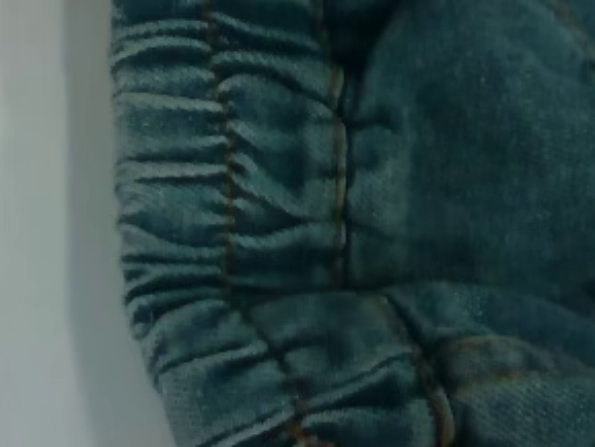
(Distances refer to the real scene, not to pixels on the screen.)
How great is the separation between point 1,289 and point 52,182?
2.0 cm

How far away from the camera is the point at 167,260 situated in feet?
0.70

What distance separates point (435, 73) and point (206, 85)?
41 mm

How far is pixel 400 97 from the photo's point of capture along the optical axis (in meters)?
0.22

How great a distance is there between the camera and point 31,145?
0.21m

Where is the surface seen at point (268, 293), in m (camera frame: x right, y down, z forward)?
(-0.005, 0.012, 0.217)

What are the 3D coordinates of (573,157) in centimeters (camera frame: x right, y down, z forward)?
(5.0, -1.2, 22.9)

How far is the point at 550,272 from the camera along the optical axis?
0.23 metres

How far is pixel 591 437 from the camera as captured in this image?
0.726ft

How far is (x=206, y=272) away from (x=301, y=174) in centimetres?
2.4

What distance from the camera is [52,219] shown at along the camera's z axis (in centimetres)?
20.7

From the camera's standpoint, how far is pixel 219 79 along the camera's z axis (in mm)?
220

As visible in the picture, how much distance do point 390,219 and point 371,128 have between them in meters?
0.02

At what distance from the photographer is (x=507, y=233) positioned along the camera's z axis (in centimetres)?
22.6

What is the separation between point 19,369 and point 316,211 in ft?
0.19

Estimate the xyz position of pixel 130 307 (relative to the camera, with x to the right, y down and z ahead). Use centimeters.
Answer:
(-2.8, 1.4, 20.9)

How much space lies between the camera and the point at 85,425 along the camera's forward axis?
0.20 metres
